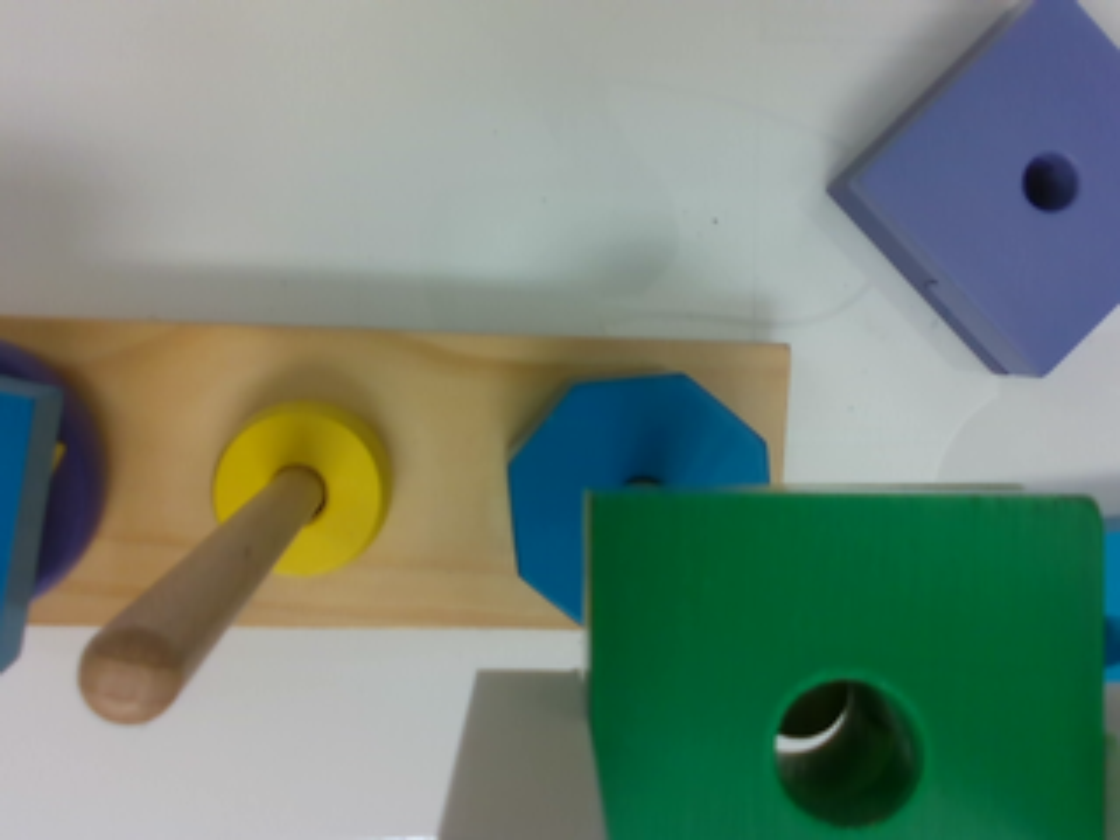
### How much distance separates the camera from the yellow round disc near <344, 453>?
Approx. 0.288 meters.

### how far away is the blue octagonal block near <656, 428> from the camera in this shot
Approx. 0.283 meters.

